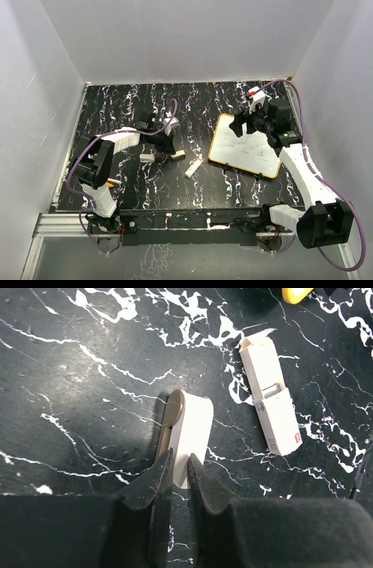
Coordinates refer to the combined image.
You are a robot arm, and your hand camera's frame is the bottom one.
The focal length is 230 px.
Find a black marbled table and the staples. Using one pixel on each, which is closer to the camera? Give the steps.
Black marbled table: at (76, 404), depth ≈ 14.9 cm
Staples: at (271, 403), depth ≈ 19.3 cm
Depths: 14.9 < 19.3
Answer: black marbled table
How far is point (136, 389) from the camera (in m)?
0.164
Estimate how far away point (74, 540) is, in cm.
3.0
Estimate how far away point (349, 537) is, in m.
0.030
